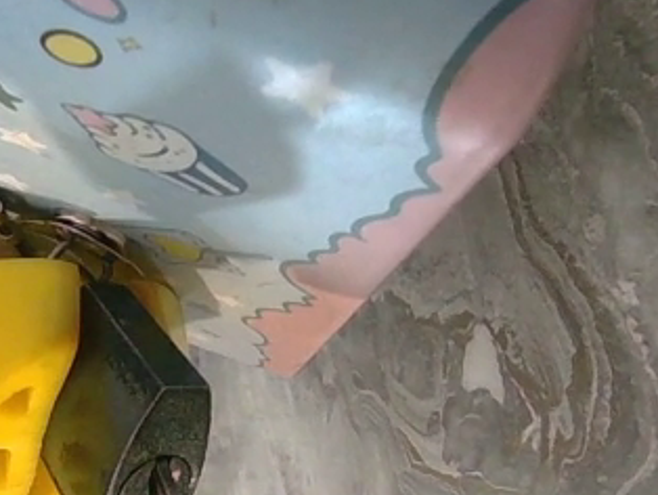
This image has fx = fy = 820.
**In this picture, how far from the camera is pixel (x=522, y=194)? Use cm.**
about 18.7 cm

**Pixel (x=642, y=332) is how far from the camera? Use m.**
about 0.148 m

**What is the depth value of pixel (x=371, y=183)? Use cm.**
about 7.6 cm

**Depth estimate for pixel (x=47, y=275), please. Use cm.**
about 11.4 cm

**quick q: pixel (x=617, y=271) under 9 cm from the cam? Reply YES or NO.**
NO

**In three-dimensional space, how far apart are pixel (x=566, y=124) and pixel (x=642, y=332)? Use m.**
about 0.047 m

